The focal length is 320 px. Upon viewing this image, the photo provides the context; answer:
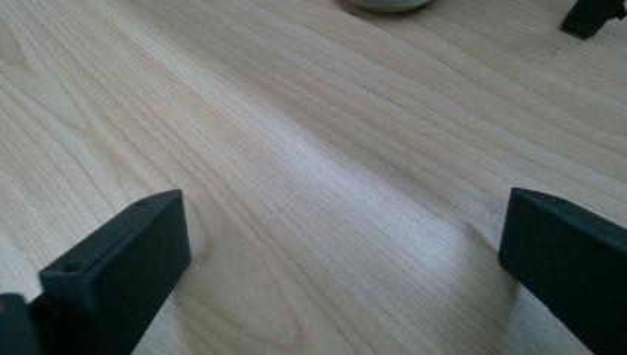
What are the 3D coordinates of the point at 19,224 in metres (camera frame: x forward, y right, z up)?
(0.113, -0.104, -0.017)

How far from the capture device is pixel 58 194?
0.389 feet

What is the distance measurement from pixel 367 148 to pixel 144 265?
8.9cm

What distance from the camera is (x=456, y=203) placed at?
0.388ft

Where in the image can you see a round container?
(385, 5)

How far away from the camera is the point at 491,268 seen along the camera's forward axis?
0.353ft

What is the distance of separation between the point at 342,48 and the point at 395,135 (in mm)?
54

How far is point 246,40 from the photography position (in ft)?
0.513

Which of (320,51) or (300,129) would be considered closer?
(300,129)

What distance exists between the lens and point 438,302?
10.3cm

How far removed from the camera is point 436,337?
0.098 m

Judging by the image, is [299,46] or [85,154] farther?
[299,46]

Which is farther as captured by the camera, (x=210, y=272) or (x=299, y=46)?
(x=299, y=46)

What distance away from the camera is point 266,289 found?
10.4 centimetres

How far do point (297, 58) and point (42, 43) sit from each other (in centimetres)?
12.4

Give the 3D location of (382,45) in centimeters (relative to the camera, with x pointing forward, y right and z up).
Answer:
(15.6, 3.4, 6.4)

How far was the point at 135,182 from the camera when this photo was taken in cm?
12.1

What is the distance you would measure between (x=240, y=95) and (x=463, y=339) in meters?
0.123
